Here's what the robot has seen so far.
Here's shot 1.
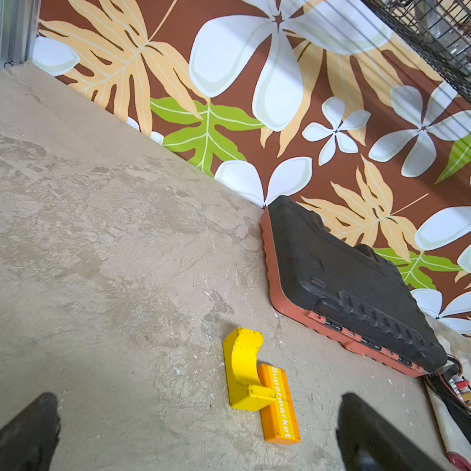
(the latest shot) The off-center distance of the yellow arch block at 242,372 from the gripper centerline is 42 mm to the right.
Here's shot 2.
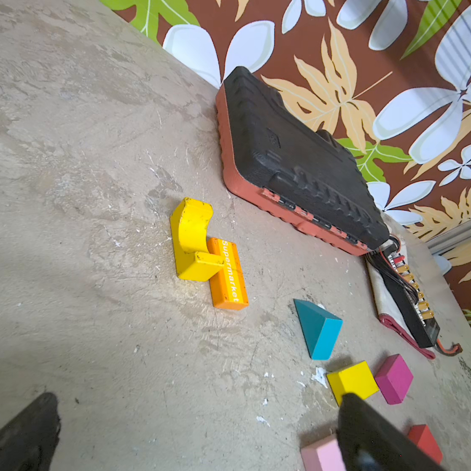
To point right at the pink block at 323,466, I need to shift 90 mm to the right and 131 mm down.
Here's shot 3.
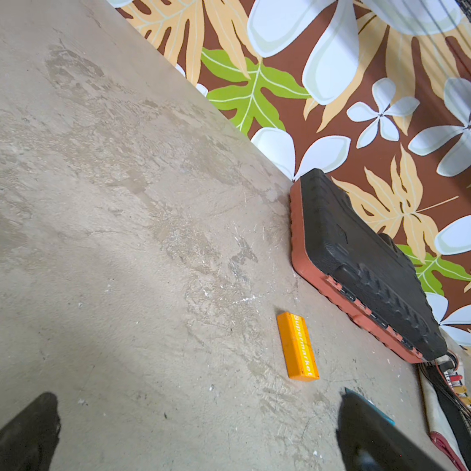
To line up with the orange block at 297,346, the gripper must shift right.
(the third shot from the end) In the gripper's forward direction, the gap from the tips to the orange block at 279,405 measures 102 mm.
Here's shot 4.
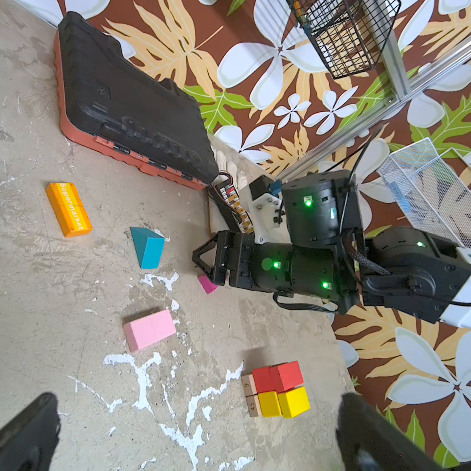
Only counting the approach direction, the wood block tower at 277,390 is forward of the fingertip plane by 199 mm.
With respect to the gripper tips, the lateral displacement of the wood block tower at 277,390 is 110 mm to the right.
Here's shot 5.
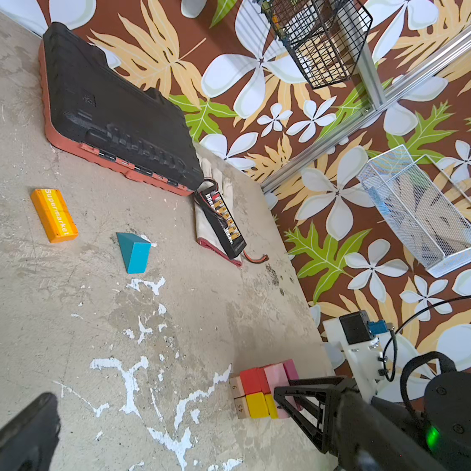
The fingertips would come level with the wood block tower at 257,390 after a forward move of 207 mm.
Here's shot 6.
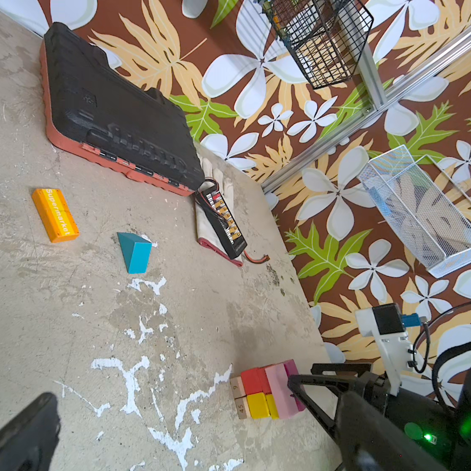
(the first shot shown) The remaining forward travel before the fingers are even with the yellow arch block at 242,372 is 120 mm.
